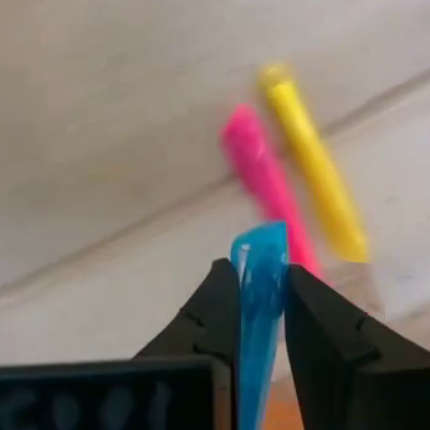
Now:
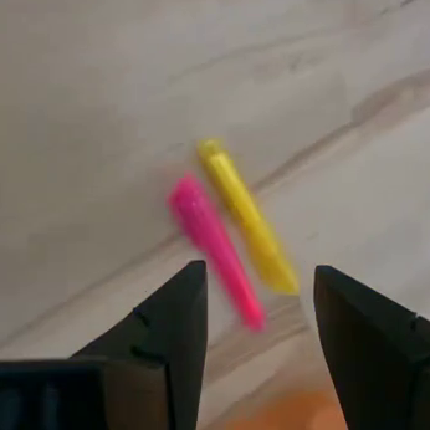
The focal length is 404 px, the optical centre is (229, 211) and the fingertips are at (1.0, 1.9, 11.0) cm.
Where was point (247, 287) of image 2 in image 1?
[308, 249]
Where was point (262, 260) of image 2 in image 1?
[328, 219]
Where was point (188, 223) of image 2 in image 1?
[242, 165]
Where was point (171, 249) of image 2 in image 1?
[221, 194]
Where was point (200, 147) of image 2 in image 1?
[262, 75]
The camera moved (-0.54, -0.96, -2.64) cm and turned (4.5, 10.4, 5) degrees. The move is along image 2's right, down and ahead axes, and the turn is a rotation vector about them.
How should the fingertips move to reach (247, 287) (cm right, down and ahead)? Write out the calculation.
Match in image 1: (308, 249)
Lens distortion: small
Corrected for the turn = (308, 249) rotated by (-4.5, -10.4, -5) degrees = (238, 276)
Shift in y = 276 - 287 = -11 px
Pixels from centre = 276 - 211 = 65 px
Depth = (focal length * move down - pixels from centre * move ahead) / shift = (404 * (-0.96) - 65 * (-2.64)) / (-11) = (-387.84 - (-171.6)) / (-11) = -216.24 / (-11) = 19.7 cm
Right of the camera = (x - centre x) * depth / focal length = (247 - 229) * 19.7 / 404 = 0.9 cm
Down from the camera = (y - centre y) * depth / focal length = (287 - 211) * 19.7 / 404 = 3.7 cm
Offset = (right, down, depth) - fingertips = (0.9, 3.7, 19.7) - (1.0, 1.9, 11.0) = (-0.1, 1.8, 8.7) cm
Between the fingers? no
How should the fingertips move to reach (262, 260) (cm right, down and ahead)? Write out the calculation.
Match in image 1: (328, 219)
Lens distortion: small
Corrected for the turn = (328, 219) rotated by (-4.5, -10.4, -5) degrees = (255, 245)
Shift in y = 245 - 260 = -15 px
Pixels from centre = 245 - 211 = 34 px
Depth = (focal length * move down - pixels from centre * move ahead) / shift = (404 * (-0.96) - 34 * (-2.64)) / (-15) = (-387.84 - (-89.76)) / (-15) = -298.08 / (-15) = 19.9 cm
Right of the camera = (x - centre x) * depth / focal length = (262 - 229) * 19.9 / 404 = 1.6 cm
Down from the camera = (y - centre y) * depth / focal length = (260 - 211) * 19.9 / 404 = 2.4 cm
Offset = (right, down, depth) - fingertips = (1.6, 2.4, 19.9) - (1.0, 1.9, 11.0) = (0.6, 0.5, 8.9) cm
Between the fingers? no
